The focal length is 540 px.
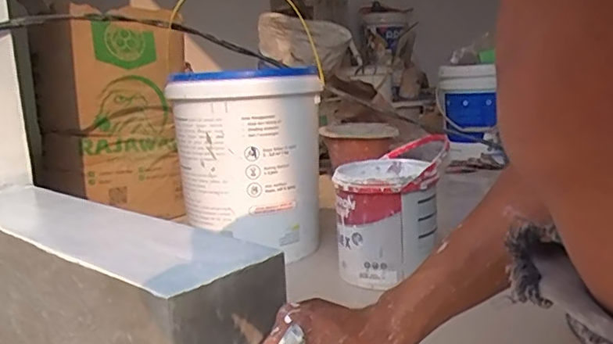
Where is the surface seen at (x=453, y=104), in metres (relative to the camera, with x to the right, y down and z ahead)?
(0.549, -0.252, 2.022)

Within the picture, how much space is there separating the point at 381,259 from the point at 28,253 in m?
0.526

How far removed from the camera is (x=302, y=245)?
1.067 meters

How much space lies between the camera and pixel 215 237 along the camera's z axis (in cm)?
54.5

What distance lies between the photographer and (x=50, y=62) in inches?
51.53

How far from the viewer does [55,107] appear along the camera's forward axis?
1.396m

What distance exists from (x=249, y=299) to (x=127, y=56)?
104.6 centimetres

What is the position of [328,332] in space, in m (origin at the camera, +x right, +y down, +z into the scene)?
(0.016, 0.120, 0.405)

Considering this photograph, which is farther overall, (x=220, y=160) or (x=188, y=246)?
(x=220, y=160)

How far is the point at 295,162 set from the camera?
103.6cm

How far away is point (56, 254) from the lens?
1.754 ft

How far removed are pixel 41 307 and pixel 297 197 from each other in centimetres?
54.1

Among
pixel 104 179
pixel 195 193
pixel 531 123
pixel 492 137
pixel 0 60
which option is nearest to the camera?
pixel 531 123

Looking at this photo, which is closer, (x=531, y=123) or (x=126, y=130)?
(x=531, y=123)

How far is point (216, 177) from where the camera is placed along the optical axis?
3.319 ft

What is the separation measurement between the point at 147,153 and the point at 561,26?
1283 millimetres

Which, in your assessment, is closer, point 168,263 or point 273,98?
point 168,263

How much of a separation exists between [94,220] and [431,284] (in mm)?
423

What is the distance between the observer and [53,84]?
134.5cm

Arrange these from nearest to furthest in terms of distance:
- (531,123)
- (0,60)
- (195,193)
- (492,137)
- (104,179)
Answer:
(531,123) < (0,60) < (195,193) < (104,179) < (492,137)

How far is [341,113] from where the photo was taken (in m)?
2.082

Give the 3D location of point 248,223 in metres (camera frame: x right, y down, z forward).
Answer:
(-0.110, 0.096, 1.020)

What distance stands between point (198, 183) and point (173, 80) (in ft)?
0.645
